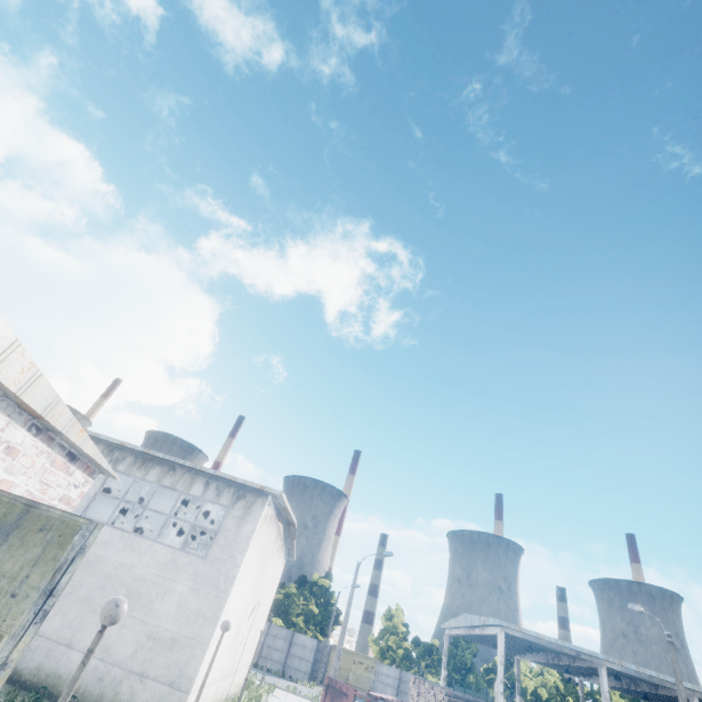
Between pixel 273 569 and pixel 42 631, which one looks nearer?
pixel 42 631

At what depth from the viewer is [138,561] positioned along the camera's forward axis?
14.0 meters

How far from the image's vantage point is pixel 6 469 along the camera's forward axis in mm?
4818

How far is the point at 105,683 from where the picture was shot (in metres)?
11.8

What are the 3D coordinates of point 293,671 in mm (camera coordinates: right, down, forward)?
(-5885, 32865, 37029)

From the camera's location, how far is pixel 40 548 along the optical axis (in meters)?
2.67

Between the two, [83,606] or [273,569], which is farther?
[273,569]

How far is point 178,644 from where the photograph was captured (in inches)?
495

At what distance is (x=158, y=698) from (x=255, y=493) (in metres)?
6.85

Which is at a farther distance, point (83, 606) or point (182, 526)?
point (182, 526)

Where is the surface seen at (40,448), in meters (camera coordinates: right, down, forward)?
(-4.54, 1.44, 5.26)

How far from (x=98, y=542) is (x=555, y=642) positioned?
1165 inches

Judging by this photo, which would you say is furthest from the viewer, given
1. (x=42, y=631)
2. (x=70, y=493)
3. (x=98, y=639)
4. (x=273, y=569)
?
(x=273, y=569)

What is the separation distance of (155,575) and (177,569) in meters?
0.78

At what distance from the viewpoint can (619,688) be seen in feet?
112

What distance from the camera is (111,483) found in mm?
27231

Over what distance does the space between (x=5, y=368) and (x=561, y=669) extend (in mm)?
49023

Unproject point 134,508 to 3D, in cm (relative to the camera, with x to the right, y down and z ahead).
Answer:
(-1790, 1307, 2972)

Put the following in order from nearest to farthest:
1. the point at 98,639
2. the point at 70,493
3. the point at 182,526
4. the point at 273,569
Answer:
the point at 98,639 → the point at 70,493 → the point at 273,569 → the point at 182,526

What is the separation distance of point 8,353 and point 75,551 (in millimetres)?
2895

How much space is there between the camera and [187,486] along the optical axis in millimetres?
15821

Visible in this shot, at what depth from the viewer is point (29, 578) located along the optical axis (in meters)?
2.55

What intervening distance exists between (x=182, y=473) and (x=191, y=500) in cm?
1083
